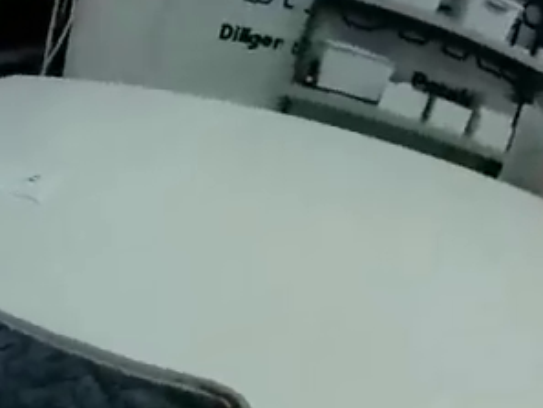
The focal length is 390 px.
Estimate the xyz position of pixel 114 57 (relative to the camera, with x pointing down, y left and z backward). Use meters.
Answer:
(-1.060, 1.168, -2.488)

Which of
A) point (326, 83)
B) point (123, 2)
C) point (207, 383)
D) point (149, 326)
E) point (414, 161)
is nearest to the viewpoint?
point (207, 383)

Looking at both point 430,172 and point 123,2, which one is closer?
point 430,172

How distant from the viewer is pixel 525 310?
0.282 metres

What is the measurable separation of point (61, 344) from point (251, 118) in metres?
0.639

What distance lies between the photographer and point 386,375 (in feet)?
0.630

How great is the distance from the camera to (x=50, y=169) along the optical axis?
0.369m

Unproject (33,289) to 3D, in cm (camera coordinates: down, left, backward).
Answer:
(4.4, 15.2, -20.5)

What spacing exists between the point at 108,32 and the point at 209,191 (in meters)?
2.648

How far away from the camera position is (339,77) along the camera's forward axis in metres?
2.046

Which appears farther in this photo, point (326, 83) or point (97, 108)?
point (326, 83)

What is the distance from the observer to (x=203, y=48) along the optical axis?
2470 mm

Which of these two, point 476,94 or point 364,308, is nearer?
point 364,308

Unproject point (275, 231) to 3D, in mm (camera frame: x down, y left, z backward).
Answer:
(23, -3, -332)

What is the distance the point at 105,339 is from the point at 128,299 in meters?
0.036

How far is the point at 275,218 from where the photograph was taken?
356 mm

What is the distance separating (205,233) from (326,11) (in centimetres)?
235.0

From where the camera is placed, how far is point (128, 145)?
0.475m

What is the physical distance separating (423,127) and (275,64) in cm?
105.7

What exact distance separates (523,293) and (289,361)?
0.864 feet

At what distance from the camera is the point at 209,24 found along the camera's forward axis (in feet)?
7.910

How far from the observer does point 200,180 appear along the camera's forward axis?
408 mm

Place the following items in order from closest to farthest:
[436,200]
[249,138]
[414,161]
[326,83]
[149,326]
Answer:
[149,326] → [436,200] → [249,138] → [414,161] → [326,83]
